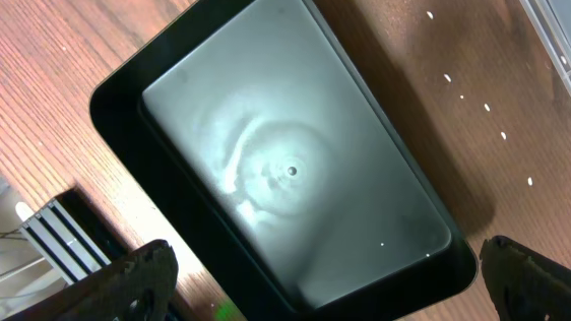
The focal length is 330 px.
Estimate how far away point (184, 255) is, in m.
0.316
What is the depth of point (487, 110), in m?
0.244
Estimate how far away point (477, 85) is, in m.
0.241
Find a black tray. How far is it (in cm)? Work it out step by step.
Position in the image: (243, 124)
Edges: (182, 235), (379, 108)
Apparent size = sqrt((379 - 182)**2 + (235 - 108)**2) = 234 px
True size ~ 18.6 cm
Distance = focal length * true size / apparent size = 330 * 18.6 / 234 = 26.2 cm
